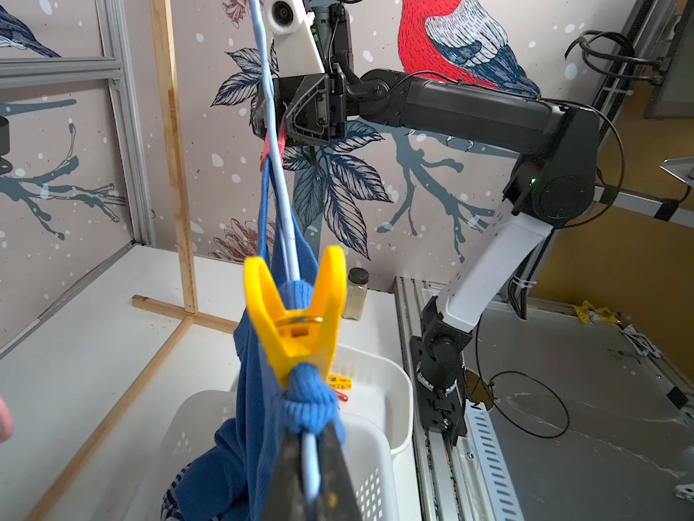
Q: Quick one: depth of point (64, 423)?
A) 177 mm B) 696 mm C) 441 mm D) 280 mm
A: C
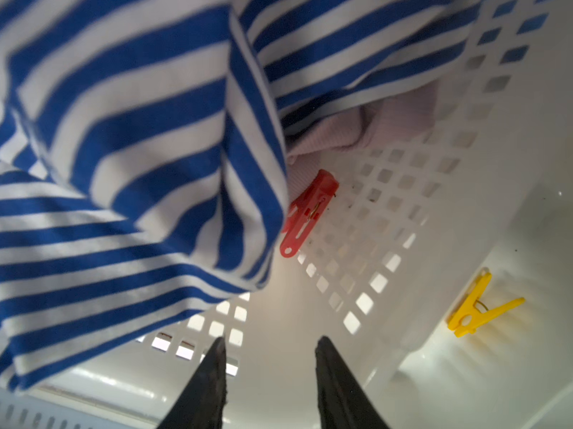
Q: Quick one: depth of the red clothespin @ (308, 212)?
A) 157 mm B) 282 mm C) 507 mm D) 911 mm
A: A
